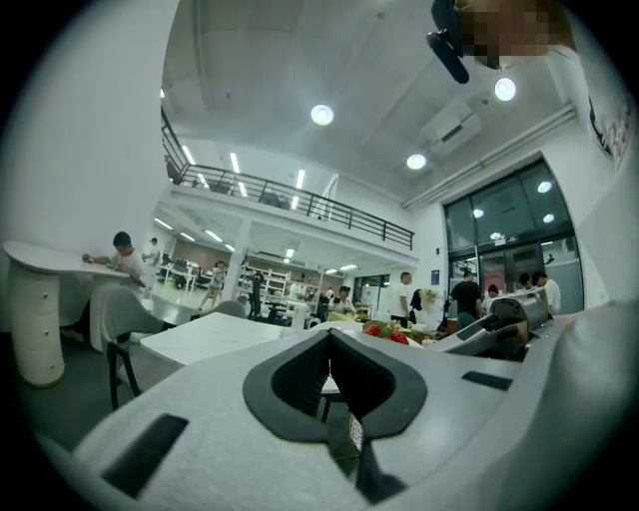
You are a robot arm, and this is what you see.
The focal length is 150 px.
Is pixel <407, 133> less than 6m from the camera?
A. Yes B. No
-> A
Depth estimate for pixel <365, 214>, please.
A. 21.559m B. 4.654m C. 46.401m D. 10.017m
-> B
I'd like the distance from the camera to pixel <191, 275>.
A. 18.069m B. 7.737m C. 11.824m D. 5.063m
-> D
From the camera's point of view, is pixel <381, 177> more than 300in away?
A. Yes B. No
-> B
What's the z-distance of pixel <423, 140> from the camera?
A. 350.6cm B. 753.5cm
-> A
